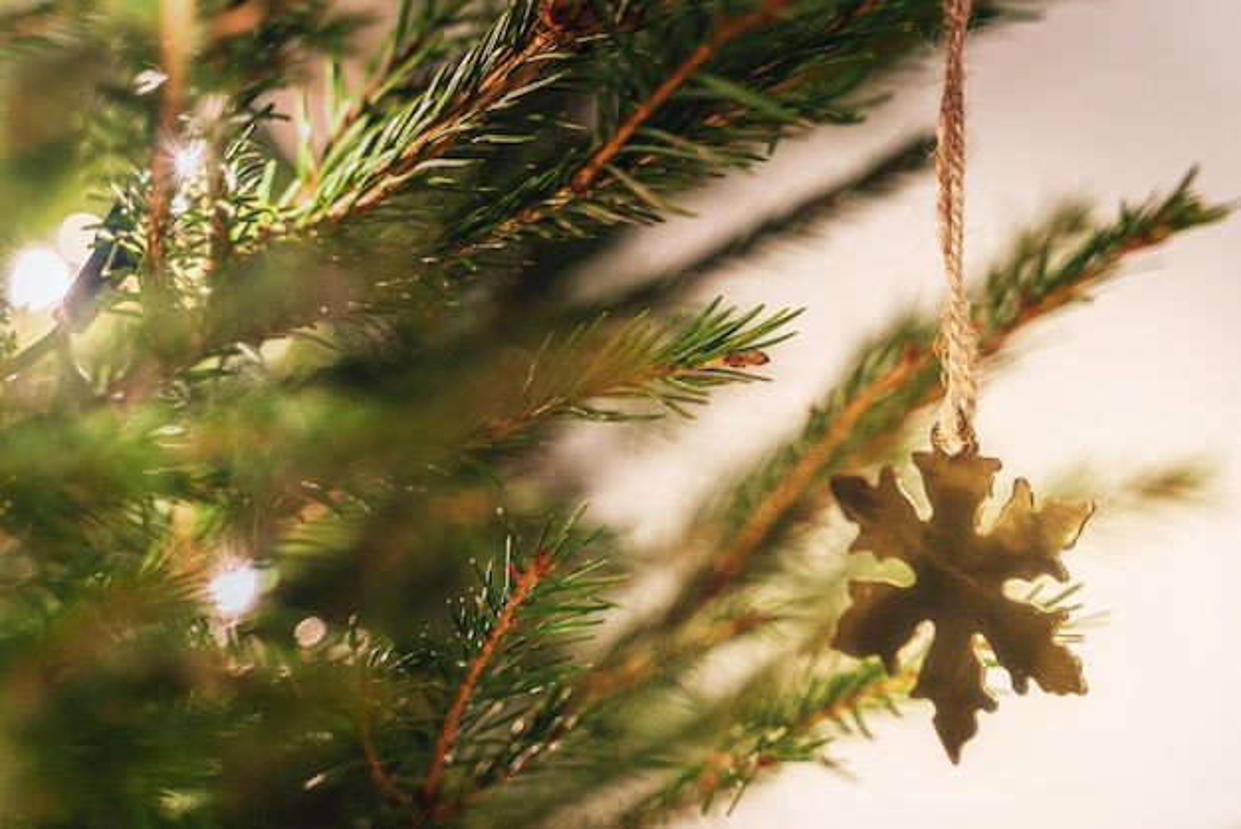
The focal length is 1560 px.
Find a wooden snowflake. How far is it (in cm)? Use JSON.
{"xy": [962, 584], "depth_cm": 33.1}
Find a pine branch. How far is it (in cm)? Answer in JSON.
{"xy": [887, 409], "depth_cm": 37.5}
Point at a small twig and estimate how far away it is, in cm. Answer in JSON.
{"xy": [480, 665], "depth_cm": 30.6}
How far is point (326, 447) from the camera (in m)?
0.322
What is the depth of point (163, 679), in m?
0.321
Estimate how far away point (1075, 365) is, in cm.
46.6
